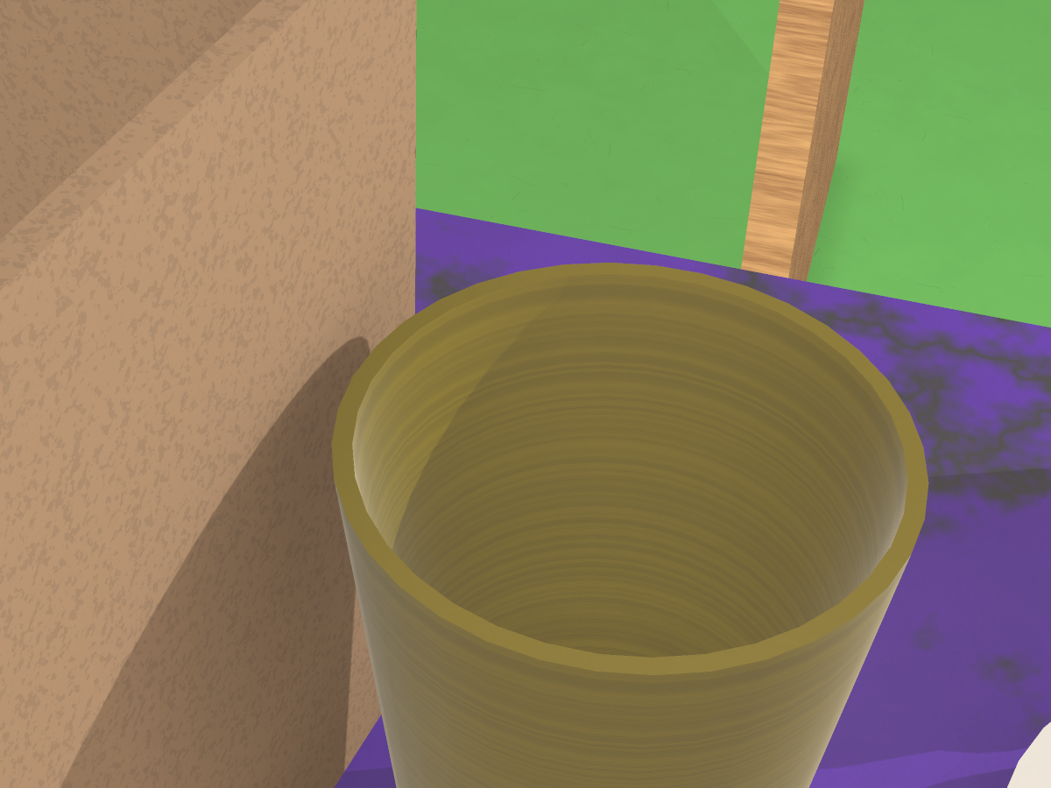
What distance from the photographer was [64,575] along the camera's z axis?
0.245 metres

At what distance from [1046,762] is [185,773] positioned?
156 mm

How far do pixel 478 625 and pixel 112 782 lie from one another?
6.1 cm

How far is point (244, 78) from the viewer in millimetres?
250

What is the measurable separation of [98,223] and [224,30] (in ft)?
0.287

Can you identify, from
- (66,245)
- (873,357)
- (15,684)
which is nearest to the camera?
(66,245)

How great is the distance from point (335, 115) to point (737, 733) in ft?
0.341

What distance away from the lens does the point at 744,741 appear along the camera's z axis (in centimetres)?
27.1

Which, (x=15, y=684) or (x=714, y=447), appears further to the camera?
(x=714, y=447)

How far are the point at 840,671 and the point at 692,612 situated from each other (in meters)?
0.077

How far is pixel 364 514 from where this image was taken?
0.893ft

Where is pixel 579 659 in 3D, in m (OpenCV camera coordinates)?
(0.007, 0.035, 0.254)

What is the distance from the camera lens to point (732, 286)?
314mm

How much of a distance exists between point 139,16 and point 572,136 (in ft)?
6.252

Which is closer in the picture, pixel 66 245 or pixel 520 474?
pixel 66 245

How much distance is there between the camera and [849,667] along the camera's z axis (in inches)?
10.90

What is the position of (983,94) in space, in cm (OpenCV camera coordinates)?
(54.1, -35.4, 230.0)

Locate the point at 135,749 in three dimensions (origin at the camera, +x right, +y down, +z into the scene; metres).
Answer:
(-0.056, 0.051, 0.281)

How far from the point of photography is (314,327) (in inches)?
11.64

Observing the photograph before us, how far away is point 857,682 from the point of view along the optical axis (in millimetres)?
397

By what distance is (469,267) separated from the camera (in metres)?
0.494

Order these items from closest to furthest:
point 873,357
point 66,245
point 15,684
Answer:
1. point 66,245
2. point 15,684
3. point 873,357
